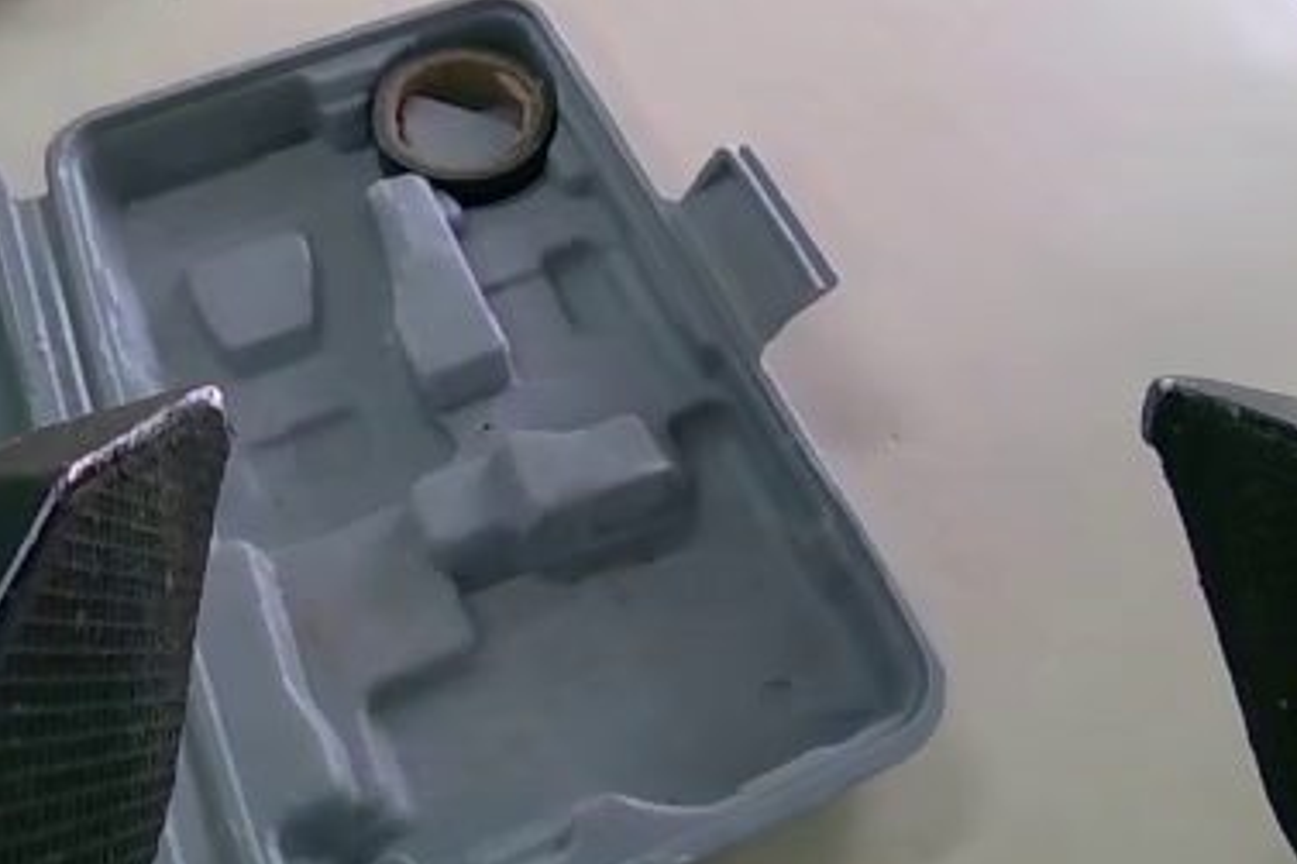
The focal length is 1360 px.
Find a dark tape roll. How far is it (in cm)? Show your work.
Position in the image: (459, 115)
Endpoints: (373, 125), (555, 125)
Apparent span = 555 - 373 = 182 px
Physical span ≈ 4.1 cm
Depth = focal length × physical span / apparent span = 1360 × 4.1 / 182 = 30.6 cm
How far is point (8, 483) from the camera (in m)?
0.074
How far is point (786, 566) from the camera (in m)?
0.252
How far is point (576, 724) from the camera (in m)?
0.240
